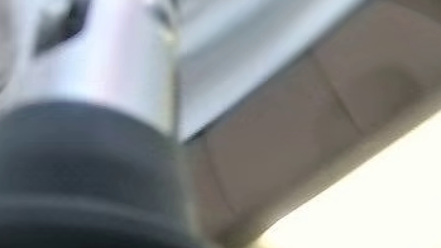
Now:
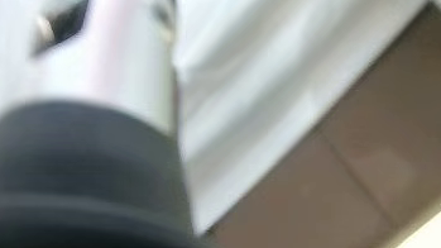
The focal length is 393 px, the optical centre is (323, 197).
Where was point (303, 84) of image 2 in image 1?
[301, 4]
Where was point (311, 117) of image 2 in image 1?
[305, 39]
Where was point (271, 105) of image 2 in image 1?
[270, 19]
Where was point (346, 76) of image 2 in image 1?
[341, 5]
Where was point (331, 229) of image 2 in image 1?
[307, 136]
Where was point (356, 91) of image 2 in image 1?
[348, 20]
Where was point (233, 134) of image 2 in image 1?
[234, 41]
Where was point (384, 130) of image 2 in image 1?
[365, 54]
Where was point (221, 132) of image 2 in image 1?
[224, 36]
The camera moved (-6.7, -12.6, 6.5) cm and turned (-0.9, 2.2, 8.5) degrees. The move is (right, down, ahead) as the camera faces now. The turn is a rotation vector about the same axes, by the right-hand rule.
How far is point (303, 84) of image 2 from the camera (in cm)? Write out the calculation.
Match in image 1: (301, 4)
Lens distortion: too large to triangulate
Estimated depth: about 47.9 cm
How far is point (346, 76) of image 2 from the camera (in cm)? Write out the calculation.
Match in image 1: (341, 5)
Lens distortion: too large to triangulate
Estimated depth: about 49.6 cm
